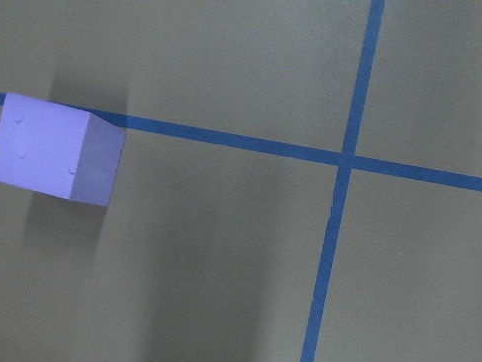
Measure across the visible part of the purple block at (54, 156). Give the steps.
True size: about 6.0 cm
Edges: (46, 193), (67, 107)
Size in pixels = sqrt((67 - 46)^2 + (193 - 107)^2) = 89 px
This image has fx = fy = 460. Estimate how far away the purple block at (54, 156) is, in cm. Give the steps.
Distance from the camera = focal length * true size / size in pixels = 460 * 6.0 / 89 = 31.0 cm
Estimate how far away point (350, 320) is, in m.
0.352
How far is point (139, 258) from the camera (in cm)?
36.2
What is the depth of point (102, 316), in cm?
36.3
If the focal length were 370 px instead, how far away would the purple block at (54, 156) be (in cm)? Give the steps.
Distance from the camera = focal length * true size / size in pixels = 370 * 6.0 / 89 = 24.9 cm
